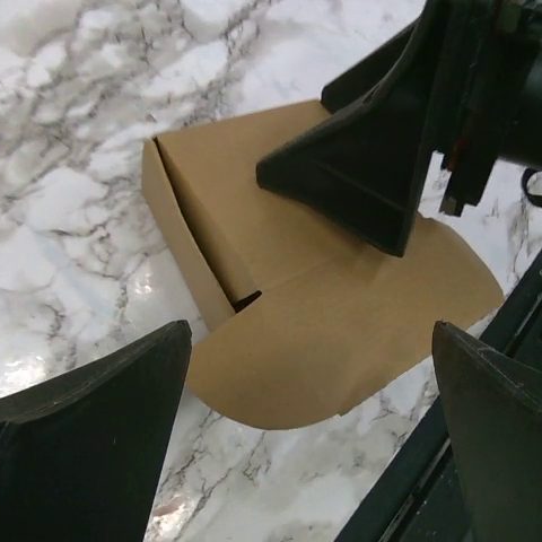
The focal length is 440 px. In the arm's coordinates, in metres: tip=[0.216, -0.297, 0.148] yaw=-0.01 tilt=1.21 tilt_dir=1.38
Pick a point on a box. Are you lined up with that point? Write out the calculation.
Box: pixel (316, 316)
Going straight down, the gripper lands at: (275, 344)
Gap right in the image ≈ 0.017 m
Gap up in the image ≈ 0.013 m
Image right, in the arm's axes = (cos(yaw), sin(yaw)) = (cos(-0.01), sin(-0.01)) = (1.000, -0.010)
Image up, in the arm's axes = (-sin(yaw), cos(yaw)) = (0.010, 1.000)
Move = gap right · image right + gap up · image up = 0.017 · (1.000, -0.010) + 0.013 · (0.010, 1.000) = (0.017, 0.013) m
Goal = tip + move = (0.216, -0.297) + (0.017, 0.013) = (0.233, -0.284) m
Length of the move = √(0.017² + 0.013²) = 0.021 m
Lined up (within 0.02 m)? 0.021 ≥ 0.02, so no
